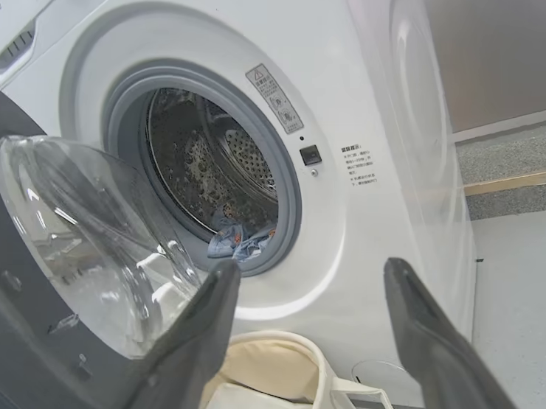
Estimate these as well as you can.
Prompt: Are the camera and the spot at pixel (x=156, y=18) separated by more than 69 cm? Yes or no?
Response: no

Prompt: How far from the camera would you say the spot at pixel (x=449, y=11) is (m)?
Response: Its depth is about 1.071 m.

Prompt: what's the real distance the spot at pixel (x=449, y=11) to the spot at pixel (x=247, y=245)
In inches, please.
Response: About 38.8 in apart.

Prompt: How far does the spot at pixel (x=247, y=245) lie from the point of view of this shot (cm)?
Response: About 64.0 cm.

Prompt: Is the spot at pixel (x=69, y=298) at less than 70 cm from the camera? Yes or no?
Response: yes

